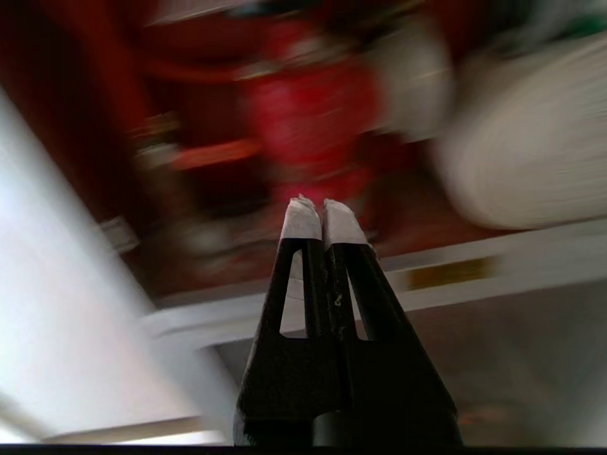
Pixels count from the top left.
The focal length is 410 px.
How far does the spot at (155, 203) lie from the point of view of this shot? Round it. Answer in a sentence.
I'd say 41 cm.
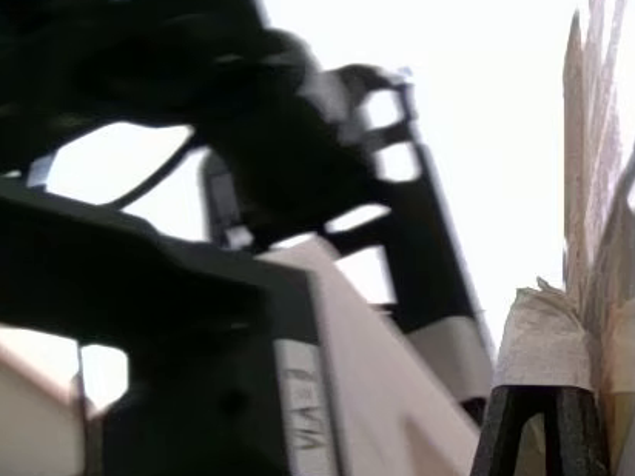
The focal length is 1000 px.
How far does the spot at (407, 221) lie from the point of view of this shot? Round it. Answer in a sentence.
I'd say 59 cm.
